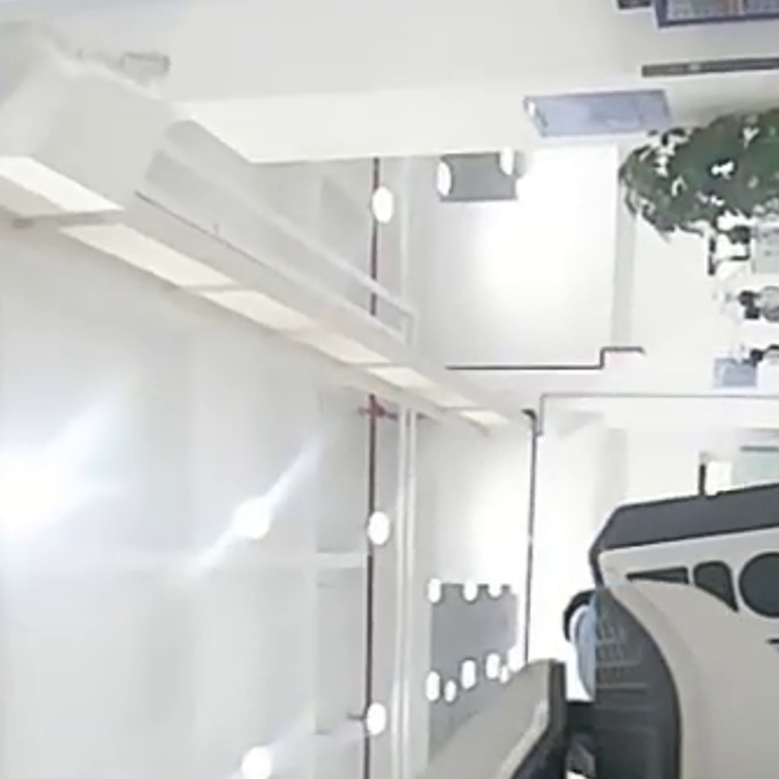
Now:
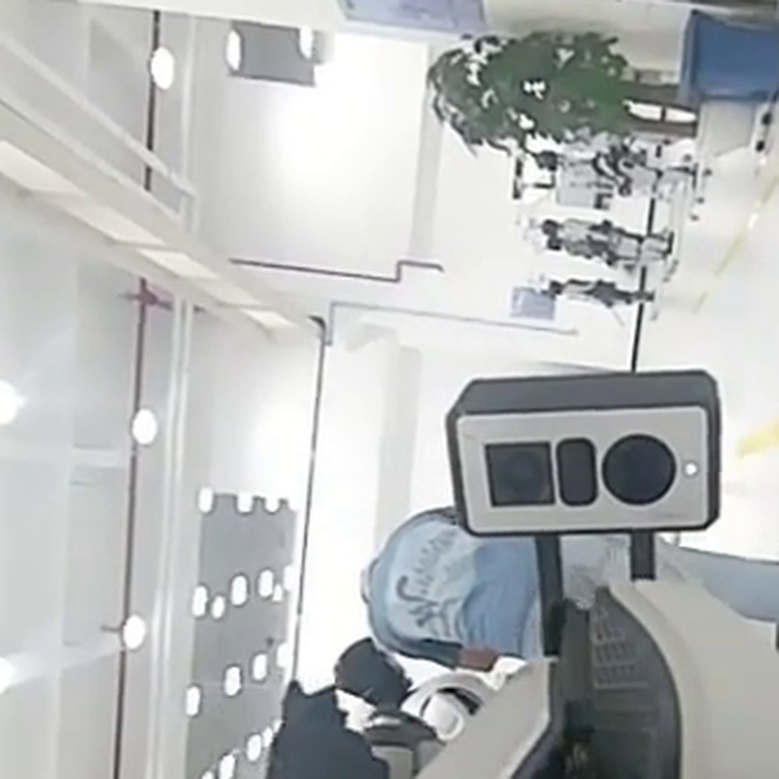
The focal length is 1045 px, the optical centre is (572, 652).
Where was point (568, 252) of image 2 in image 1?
[767, 319]
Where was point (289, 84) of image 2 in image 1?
[493, 201]
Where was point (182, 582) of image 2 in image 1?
[417, 669]
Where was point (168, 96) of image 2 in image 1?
[388, 229]
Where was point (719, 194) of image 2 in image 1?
out of view
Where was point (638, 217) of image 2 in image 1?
out of view
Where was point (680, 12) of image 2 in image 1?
out of view
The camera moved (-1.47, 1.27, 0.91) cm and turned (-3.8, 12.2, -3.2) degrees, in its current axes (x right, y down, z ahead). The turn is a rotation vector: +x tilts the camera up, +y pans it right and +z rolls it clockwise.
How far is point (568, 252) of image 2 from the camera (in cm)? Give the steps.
In image 1: (767, 319)
Lens distortion: small
Corrected for the turn = (767, 319) rotated by (3.8, -12.2, 3.2) degrees = (564, 253)
Disparity in x = 564 - 568 = -4 px, too small to triangulate
Depth: about 718.5 cm
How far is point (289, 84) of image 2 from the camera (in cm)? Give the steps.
In image 1: (493, 201)
Lens distortion: small
Corrected for the turn = (493, 201) rotated by (3.8, -12.2, 3.2) degrees = (285, 86)
Disparity in x = 285 - 289 = -4 px, too small to triangulate
Depth: about 718.0 cm
